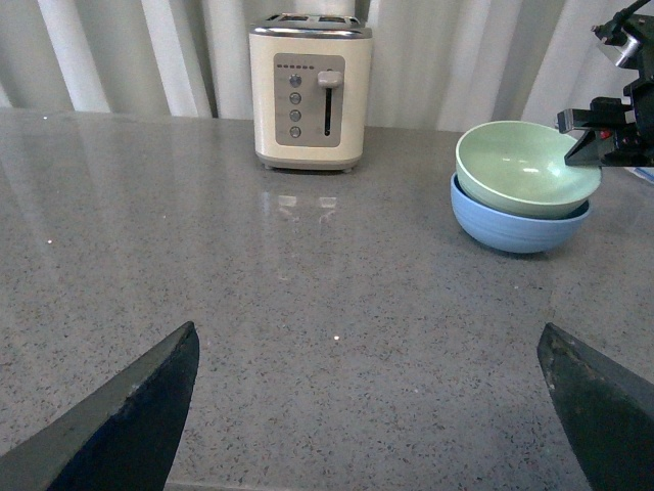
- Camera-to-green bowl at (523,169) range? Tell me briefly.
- The camera is 45.0 centimeters from the green bowl at (523,169).
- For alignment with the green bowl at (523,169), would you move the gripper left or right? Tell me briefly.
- From what I can see, right.
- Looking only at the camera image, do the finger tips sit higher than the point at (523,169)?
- No.
